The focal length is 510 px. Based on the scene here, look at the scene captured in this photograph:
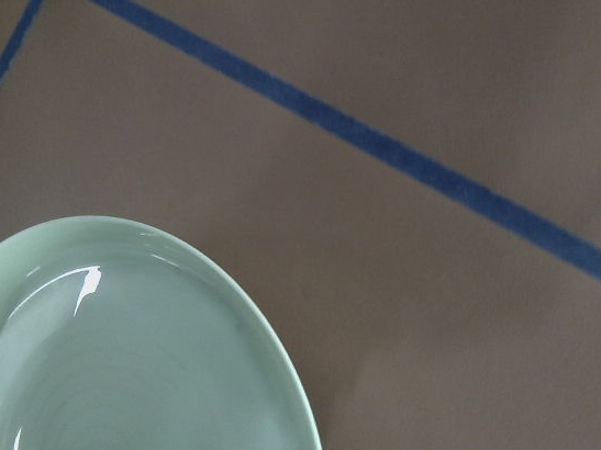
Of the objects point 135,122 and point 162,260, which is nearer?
point 162,260

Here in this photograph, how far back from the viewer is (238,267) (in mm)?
216

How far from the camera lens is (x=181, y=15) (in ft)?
0.758

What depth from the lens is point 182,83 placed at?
229 millimetres

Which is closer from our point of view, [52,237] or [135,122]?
[52,237]

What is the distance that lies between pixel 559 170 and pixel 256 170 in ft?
0.379

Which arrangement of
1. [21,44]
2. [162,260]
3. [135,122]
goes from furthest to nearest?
[21,44] > [135,122] > [162,260]

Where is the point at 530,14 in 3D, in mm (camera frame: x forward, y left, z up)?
(188, -84, 77)

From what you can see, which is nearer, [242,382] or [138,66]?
[242,382]

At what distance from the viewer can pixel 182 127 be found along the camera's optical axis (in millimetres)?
228

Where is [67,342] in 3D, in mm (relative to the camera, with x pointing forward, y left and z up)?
(209, 97, -49)

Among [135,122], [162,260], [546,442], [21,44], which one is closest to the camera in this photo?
[546,442]

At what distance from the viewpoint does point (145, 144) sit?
0.767 feet

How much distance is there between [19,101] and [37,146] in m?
0.028

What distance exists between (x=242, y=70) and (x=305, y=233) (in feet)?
0.251

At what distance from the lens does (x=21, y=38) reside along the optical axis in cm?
26.0

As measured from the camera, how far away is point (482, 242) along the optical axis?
0.619ft

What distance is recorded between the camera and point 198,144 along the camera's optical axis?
22.6 cm

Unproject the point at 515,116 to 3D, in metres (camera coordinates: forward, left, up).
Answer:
(0.188, -0.078, 0.039)

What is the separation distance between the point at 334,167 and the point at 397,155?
0.99 inches

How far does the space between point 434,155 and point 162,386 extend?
0.139 m

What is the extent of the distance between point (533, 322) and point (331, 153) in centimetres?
9.7

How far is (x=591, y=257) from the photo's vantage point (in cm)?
17.8
